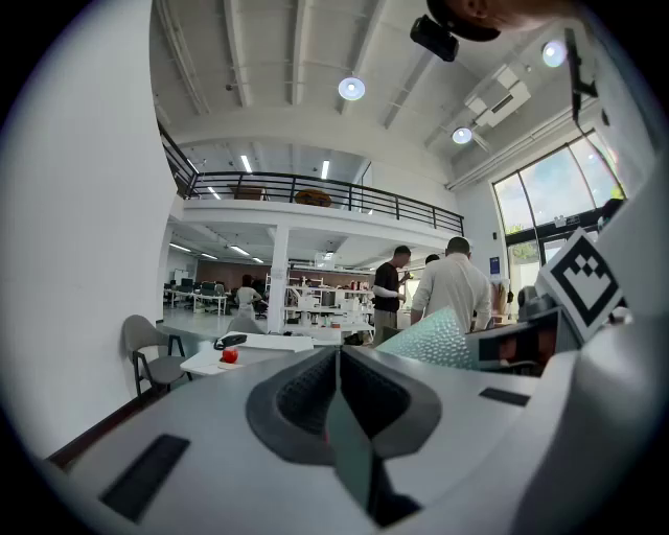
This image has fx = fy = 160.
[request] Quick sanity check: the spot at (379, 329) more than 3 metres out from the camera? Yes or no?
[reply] no
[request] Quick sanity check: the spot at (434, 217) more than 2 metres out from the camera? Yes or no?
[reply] yes
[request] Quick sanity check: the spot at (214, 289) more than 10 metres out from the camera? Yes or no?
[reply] no
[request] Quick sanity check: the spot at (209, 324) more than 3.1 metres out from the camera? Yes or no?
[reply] yes
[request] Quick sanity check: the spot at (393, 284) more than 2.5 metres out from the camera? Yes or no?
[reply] no
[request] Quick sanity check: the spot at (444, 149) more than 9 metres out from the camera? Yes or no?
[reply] no
